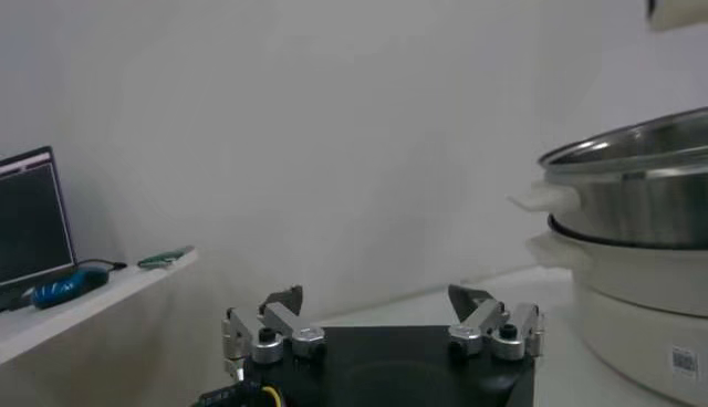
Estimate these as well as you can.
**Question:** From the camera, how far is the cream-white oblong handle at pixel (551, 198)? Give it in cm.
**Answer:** 33.9 centimetres

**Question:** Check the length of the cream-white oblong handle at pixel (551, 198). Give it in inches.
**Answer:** 2.3 inches

